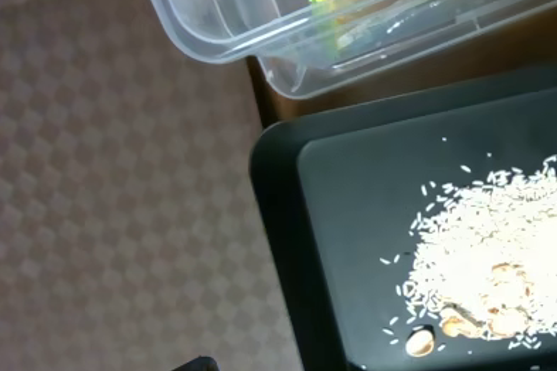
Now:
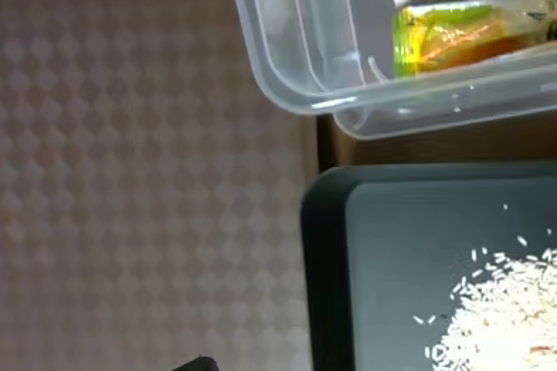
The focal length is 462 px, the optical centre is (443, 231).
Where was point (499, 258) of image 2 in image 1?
[448, 189]
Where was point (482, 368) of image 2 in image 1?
[451, 295]
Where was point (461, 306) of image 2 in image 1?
[421, 241]
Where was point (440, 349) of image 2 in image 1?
[409, 285]
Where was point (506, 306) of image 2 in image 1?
[462, 232]
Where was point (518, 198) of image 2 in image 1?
[455, 130]
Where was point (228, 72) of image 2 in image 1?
[166, 61]
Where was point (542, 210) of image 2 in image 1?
[479, 136]
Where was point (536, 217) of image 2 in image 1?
[475, 144]
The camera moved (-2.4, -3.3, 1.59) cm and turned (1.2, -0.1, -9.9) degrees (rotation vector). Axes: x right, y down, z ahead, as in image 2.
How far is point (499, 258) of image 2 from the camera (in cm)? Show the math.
In image 1: (448, 189)
Lens distortion: small
Corrected for the turn = (448, 189) rotated by (-1.2, 0.1, 9.9) degrees = (455, 200)
Parallax in y = 200 - 258 = -58 px
Pixels from centre = 200 - 231 = -31 px
Depth = (focal length * move down - pixels from centre * move ahead) / parallax = (462 * (-3.3) - (-31) * 1.59) / (-58) = (-1524.6 - (-49.29)) / (-58) = -1475.31 / (-58) = 25.4 cm
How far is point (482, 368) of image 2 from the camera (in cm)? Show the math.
In image 1: (451, 295)
Lens distortion: small
Corrected for the turn = (451, 295) rotated by (-1.2, 0.1, 9.9) degrees = (440, 305)
Parallax in y = 305 - 368 = -63 px
Pixels from centre = 305 - 231 = 74 px
Depth = (focal length * move down - pixels from centre * move ahead) / parallax = (462 * (-3.3) - 74 * 1.59) / (-63) = (-1524.6 - 117.66) / (-63) = -1642.26 / (-63) = 26.1 cm
